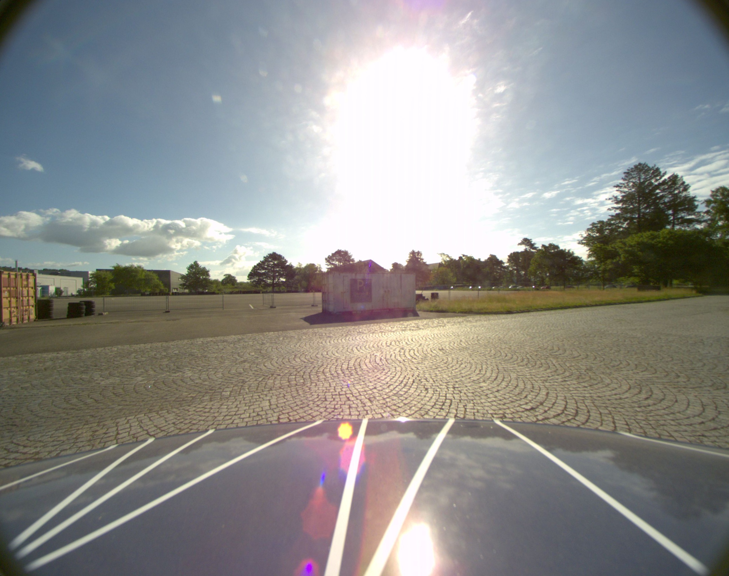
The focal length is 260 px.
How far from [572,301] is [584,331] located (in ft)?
49.2

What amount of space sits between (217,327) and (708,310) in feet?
97.0

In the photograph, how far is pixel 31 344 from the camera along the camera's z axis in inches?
338

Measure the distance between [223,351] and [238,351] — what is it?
1.26 feet

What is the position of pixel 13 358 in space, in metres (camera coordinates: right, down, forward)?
(-9.65, 1.86, 7.01)

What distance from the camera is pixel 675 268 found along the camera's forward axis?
42265 mm

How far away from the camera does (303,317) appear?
15.0 meters

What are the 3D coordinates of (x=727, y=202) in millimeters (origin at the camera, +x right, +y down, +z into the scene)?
(91380, -22300, 64673)

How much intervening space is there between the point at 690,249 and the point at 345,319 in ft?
200

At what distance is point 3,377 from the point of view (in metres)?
5.46

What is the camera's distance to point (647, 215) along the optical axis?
60.7 m

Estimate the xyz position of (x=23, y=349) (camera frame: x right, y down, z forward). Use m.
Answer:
(-10.61, 1.82, 7.93)

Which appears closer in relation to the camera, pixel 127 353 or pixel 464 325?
pixel 127 353

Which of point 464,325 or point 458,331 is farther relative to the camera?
point 464,325

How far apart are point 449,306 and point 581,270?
59.9 meters

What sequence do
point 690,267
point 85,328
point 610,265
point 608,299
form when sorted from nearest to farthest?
point 85,328 < point 608,299 < point 690,267 < point 610,265

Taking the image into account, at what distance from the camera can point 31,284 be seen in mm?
13417

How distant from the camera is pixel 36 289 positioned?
1369 centimetres

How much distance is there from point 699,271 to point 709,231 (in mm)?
41489

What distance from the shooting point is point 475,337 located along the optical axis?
8752 millimetres

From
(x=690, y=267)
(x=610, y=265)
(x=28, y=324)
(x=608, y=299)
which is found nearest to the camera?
(x=28, y=324)

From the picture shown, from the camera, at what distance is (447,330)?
34.6ft

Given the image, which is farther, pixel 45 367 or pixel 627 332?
pixel 627 332
